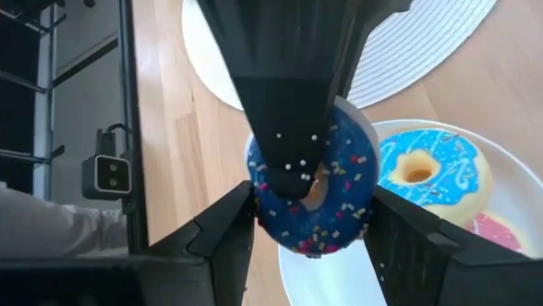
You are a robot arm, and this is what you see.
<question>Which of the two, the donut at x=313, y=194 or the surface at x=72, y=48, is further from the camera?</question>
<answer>The surface at x=72, y=48</answer>
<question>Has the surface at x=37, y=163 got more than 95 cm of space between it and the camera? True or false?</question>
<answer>True</answer>
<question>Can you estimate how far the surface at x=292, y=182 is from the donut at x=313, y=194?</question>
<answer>~0.8 cm</answer>
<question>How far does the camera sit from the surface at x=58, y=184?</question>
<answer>~191.6 cm</answer>
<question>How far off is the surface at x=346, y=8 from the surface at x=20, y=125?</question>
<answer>~261.3 cm</answer>
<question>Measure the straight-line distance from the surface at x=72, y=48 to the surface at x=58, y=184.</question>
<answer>~101.0 cm</answer>
